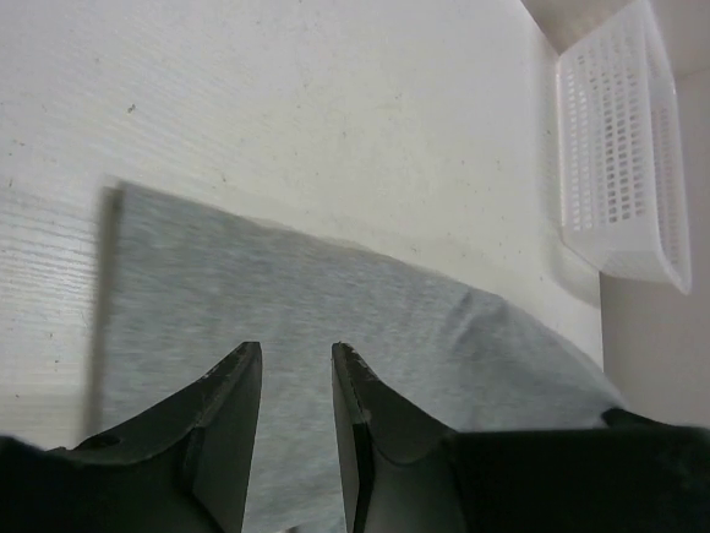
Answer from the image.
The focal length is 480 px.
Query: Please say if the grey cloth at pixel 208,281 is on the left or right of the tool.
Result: left
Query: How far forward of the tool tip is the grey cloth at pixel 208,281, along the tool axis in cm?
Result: 7.5 centimeters
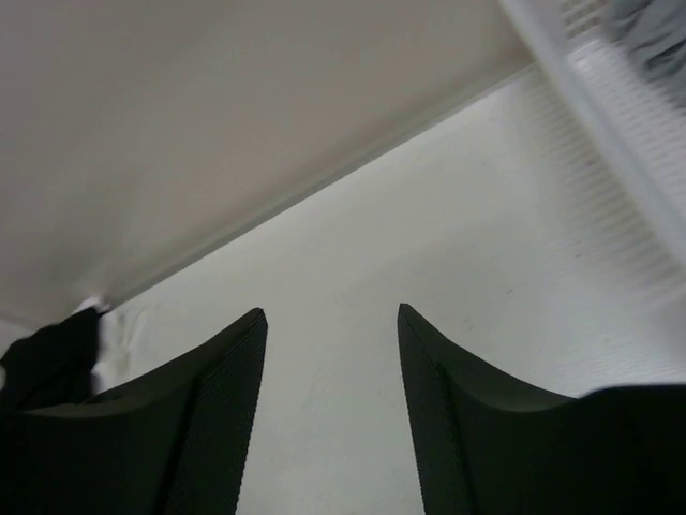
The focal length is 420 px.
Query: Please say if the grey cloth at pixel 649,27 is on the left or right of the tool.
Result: right
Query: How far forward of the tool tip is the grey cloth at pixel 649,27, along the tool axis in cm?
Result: 29.7 centimeters
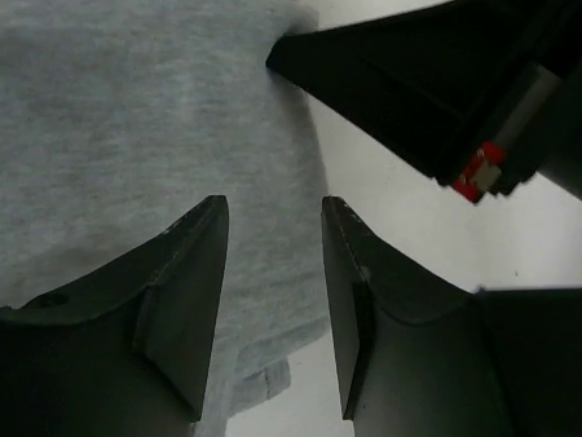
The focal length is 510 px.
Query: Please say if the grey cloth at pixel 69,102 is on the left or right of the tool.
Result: left
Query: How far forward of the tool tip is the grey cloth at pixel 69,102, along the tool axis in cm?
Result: 3.1 centimeters
